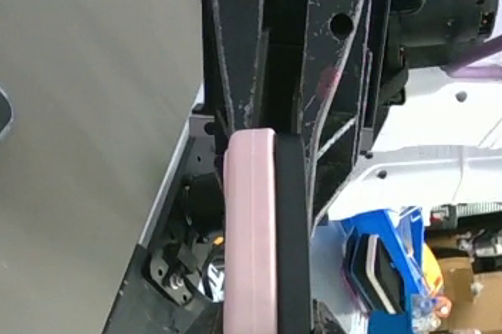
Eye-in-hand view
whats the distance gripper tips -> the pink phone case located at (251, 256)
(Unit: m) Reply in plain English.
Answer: Distance from the fingertips to the pink phone case located at (251, 256): 0.032 meters.
